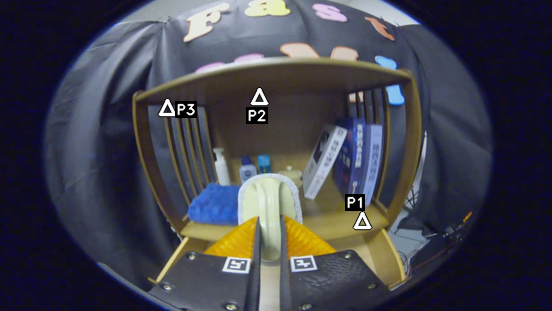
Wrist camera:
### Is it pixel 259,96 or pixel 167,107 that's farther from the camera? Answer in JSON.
{"result": "pixel 259,96"}

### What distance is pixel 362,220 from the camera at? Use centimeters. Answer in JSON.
{"result_cm": 30.8}

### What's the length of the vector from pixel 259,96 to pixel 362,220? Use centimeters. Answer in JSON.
{"result_cm": 54.1}

